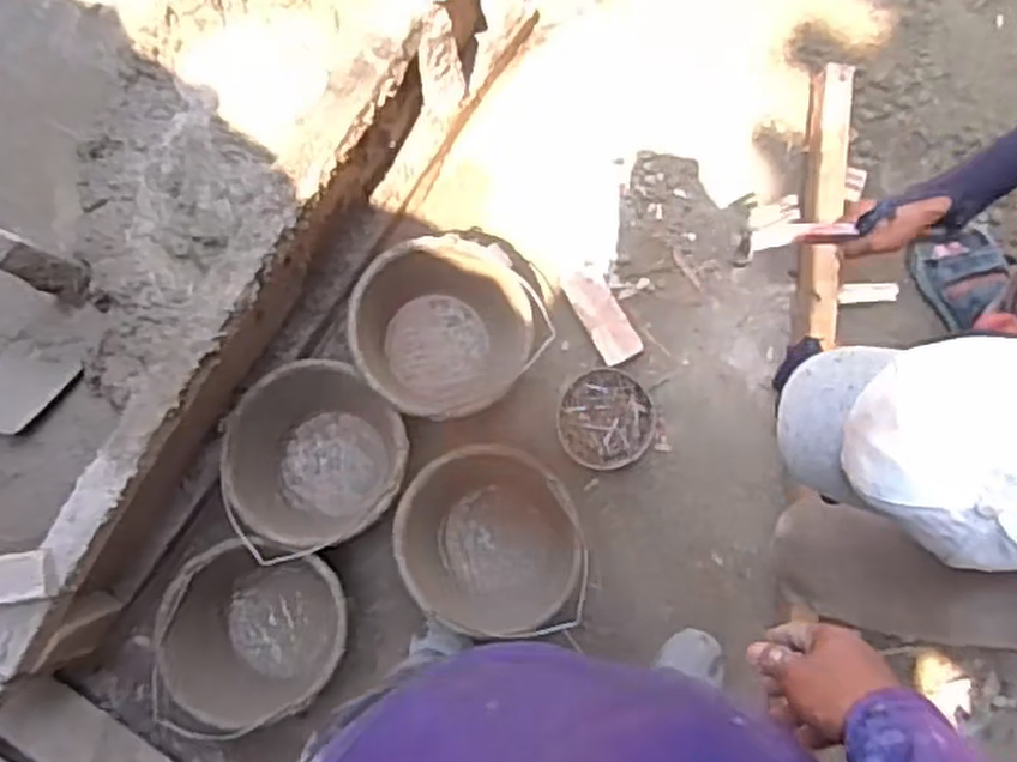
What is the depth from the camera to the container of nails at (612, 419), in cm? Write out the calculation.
Edge pixels: (606, 366), (606, 472)
Physical size across the view ≈ 15.2 cm
Size in the image = 472 - 366 = 106 px
Focal length ≈ 930 px
Distance = focal length · physical size / size in the image = 930 · 15.2 / 106 = 133.4 cm
